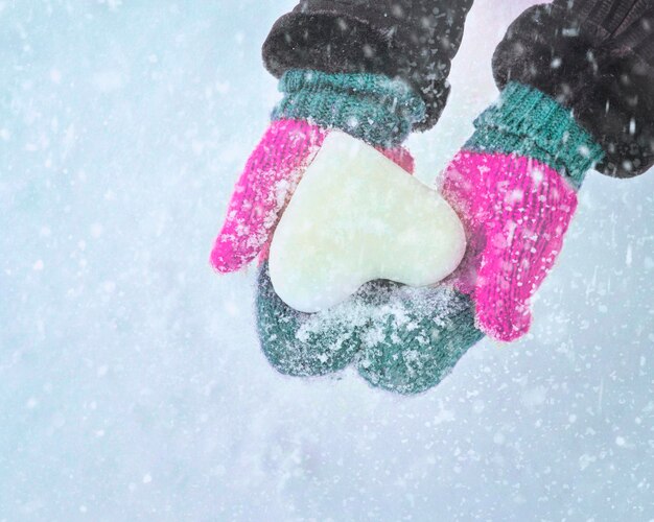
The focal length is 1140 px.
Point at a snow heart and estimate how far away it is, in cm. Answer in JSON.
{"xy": [359, 230], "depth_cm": 75.3}
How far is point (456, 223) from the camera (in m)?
0.755
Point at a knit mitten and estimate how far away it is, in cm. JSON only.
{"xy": [499, 240], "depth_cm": 74.3}
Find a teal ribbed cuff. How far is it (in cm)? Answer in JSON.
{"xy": [352, 104], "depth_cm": 78.8}
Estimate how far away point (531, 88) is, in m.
0.782
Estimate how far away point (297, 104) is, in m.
0.794
